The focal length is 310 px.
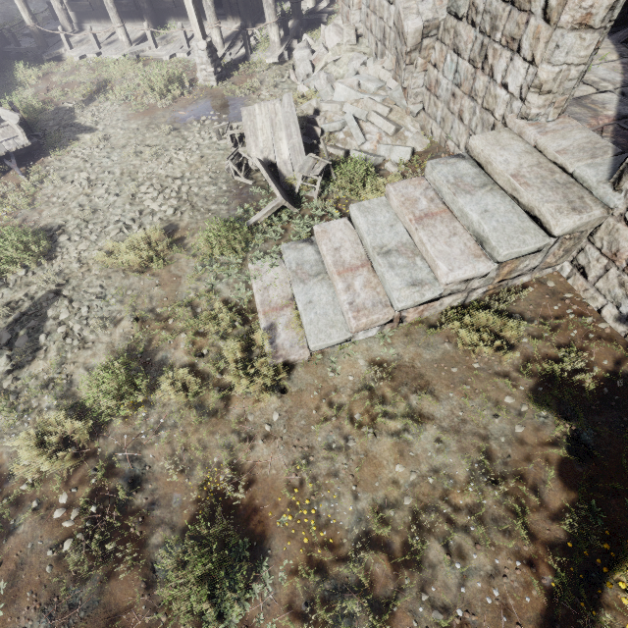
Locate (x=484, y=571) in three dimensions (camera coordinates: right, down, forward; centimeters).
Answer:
(202, 306, 373)

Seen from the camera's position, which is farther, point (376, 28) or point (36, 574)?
point (376, 28)

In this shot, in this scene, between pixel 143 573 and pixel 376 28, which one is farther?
pixel 376 28

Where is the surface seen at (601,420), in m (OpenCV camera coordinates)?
(3.75, 1.39, 4.09)

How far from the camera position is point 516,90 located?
5.21m

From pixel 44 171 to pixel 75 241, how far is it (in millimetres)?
3822

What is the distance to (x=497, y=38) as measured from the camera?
5312 mm

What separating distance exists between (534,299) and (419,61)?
19.8 feet

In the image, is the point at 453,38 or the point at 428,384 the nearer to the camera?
the point at 428,384

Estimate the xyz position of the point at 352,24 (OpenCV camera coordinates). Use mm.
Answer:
(1276, -9545, 10336)

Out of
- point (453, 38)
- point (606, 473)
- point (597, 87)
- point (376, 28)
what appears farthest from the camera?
point (376, 28)

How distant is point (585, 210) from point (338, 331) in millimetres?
3832

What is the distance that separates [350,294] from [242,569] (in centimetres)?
422

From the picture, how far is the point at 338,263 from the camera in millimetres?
5621

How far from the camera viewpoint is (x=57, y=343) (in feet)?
19.1

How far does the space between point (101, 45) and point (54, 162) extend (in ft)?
28.4

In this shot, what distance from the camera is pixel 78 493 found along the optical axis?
4.53 m

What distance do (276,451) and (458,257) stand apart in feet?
13.5

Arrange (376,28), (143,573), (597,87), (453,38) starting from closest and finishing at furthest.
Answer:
(143,573)
(597,87)
(453,38)
(376,28)

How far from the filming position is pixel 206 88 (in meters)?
11.4

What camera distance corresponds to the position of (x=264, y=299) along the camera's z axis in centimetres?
600

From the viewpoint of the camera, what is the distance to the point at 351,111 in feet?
27.7

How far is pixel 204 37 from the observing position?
1052 centimetres
